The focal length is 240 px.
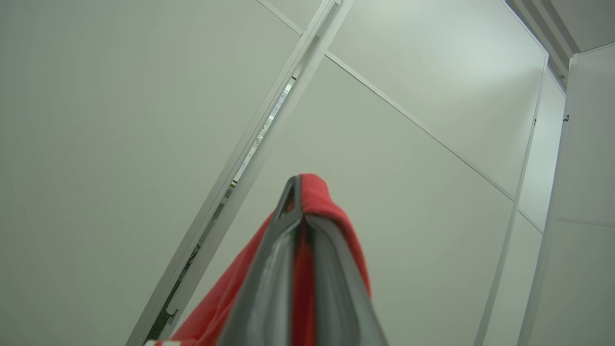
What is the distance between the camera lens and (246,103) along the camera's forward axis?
0.561 metres

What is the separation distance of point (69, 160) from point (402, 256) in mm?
851

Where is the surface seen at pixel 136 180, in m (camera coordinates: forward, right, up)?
(0.473, -0.345, -0.017)

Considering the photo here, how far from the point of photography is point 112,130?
0.457 meters

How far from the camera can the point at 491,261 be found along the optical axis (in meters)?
0.840

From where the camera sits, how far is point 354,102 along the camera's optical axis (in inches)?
26.28

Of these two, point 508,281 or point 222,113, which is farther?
point 508,281

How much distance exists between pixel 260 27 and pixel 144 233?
543 mm

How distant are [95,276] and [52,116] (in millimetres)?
315

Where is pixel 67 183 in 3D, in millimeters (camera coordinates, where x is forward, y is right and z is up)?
(425, -448, -22)

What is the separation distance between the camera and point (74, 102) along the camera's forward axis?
0.431 m

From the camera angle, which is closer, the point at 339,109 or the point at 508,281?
the point at 339,109

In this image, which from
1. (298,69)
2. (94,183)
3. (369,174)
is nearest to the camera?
(94,183)

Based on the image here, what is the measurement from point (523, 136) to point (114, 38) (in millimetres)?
1358

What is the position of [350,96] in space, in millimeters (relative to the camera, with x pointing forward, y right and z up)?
(664, 128, 214)

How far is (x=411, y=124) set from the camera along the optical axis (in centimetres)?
73.2

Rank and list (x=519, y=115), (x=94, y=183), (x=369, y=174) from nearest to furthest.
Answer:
(x=94, y=183) → (x=369, y=174) → (x=519, y=115)

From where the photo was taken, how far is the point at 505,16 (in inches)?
35.05

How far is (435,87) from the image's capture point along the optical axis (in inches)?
30.30

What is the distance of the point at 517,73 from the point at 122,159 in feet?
4.445

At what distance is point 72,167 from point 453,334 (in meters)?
1.216

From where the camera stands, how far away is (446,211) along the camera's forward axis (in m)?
0.784
